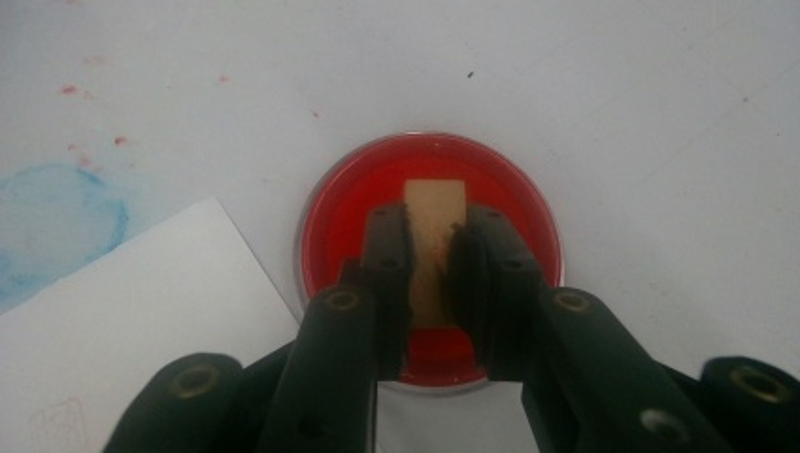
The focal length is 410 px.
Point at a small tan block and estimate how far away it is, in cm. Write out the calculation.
Location: (434, 227)
Endpoints: (435, 180), (435, 327)
Apparent size = 327 − 180 = 147 px
Actual size ≈ 3.4 cm
Distance = focal length × actual size ÷ apparent size = 410 × 3.4 ÷ 147 = 9.5 cm
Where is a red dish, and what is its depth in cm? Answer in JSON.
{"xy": [357, 195], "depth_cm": 12.6}
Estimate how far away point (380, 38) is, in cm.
16.1
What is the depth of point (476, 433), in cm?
11.9
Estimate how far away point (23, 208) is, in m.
0.132
